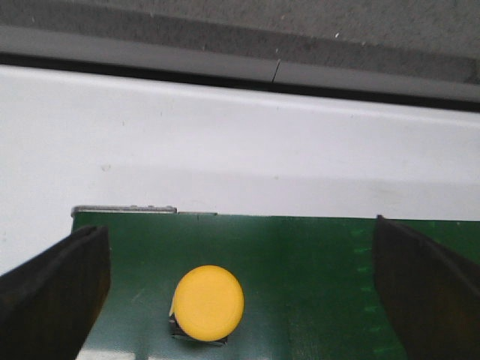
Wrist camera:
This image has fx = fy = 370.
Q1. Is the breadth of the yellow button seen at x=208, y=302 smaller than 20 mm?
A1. no

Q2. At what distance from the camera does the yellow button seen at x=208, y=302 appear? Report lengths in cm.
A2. 20.0

